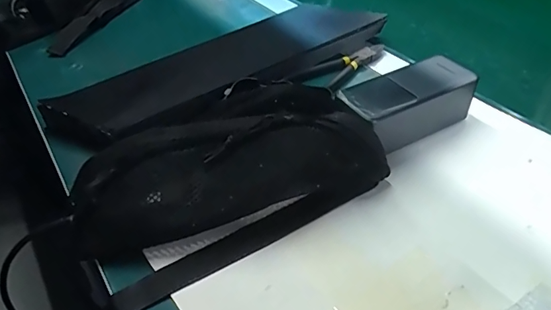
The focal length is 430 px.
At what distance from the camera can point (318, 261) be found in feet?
1.057

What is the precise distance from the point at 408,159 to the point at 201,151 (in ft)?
0.603

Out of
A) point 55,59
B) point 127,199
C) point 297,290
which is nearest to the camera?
point 297,290

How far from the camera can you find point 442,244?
326 mm

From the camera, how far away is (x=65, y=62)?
1.866 ft

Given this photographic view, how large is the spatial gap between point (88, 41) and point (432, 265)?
0.549 meters

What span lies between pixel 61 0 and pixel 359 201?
0.564 metres

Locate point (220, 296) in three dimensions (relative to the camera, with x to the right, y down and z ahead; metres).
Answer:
(-0.039, 0.102, 0.310)

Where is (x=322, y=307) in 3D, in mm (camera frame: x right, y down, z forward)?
(33, 105, 298)

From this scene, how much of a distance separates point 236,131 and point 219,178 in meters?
0.042

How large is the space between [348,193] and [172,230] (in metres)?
0.149

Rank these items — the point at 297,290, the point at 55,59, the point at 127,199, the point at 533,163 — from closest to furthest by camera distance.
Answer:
the point at 297,290, the point at 127,199, the point at 533,163, the point at 55,59

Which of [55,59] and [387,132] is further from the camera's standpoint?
[55,59]

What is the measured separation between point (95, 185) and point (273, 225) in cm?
14.5

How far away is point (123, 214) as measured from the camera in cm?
33.9

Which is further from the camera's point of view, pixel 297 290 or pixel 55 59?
pixel 55 59

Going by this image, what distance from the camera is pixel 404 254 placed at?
1.049 feet

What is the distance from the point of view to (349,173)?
14.29 inches

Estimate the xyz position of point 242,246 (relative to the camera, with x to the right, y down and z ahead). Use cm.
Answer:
(-2.6, 7.2, 33.9)

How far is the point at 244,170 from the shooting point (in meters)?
0.349

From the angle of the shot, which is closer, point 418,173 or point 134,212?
point 134,212

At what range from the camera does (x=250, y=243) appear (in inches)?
13.41

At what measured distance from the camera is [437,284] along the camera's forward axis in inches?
11.87
